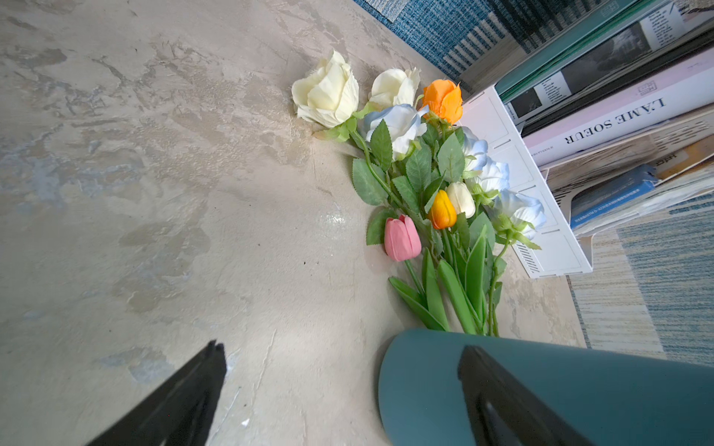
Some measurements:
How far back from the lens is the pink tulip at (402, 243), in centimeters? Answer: 24.9 centimeters.
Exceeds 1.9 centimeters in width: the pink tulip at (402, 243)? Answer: Yes
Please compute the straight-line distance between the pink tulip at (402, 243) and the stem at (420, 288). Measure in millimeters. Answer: That's roughly 53 millimeters.
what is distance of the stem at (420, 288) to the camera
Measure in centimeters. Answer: Looks like 26.4 centimeters.
